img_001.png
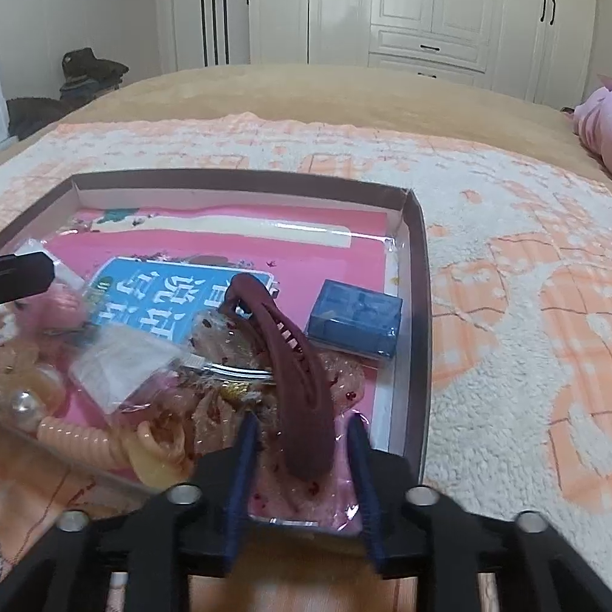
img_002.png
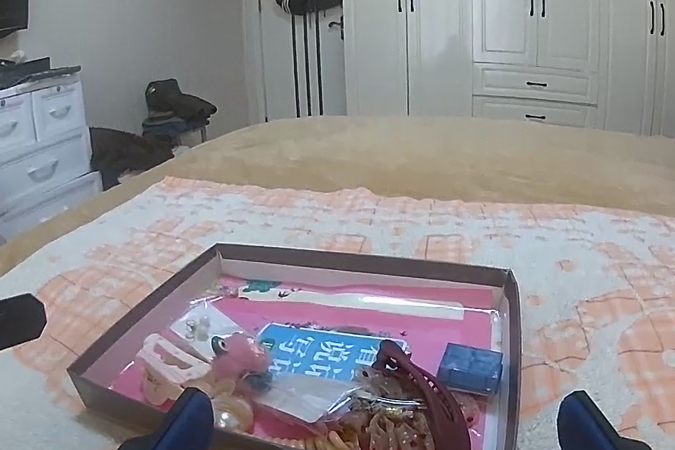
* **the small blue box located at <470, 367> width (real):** 4.2 cm
